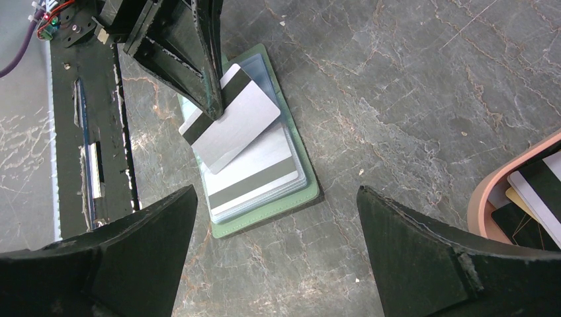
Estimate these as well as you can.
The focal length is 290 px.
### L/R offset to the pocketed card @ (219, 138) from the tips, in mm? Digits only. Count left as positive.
+50

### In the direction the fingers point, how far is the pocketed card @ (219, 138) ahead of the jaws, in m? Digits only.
0.089

